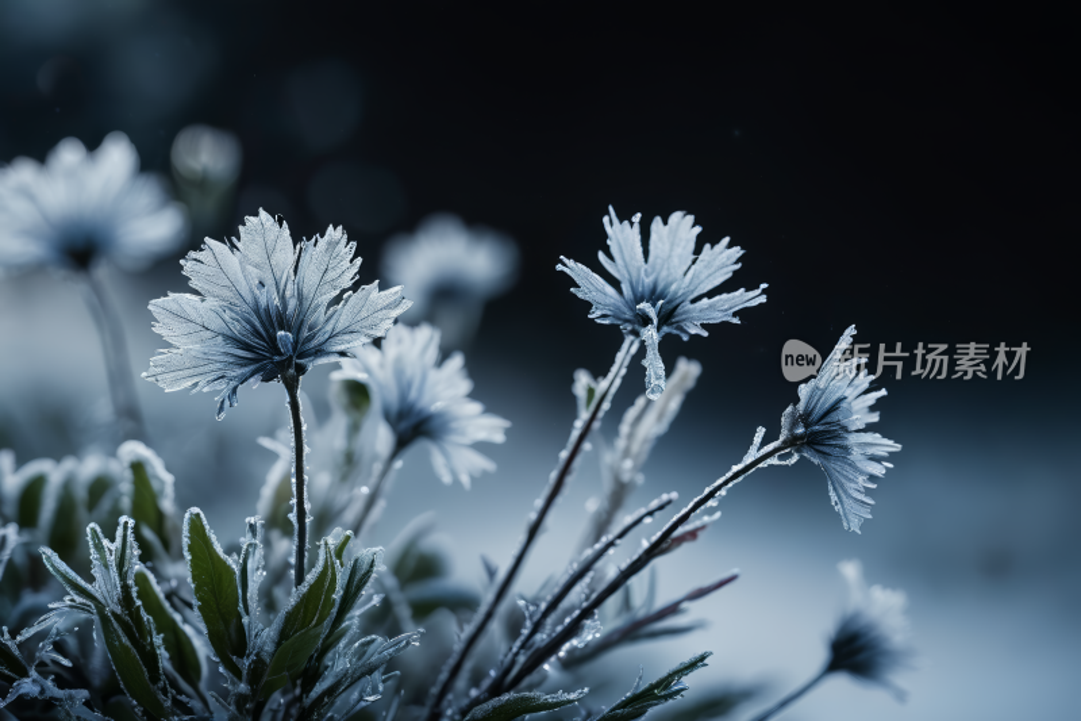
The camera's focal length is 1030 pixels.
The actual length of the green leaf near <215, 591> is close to 1 inch.
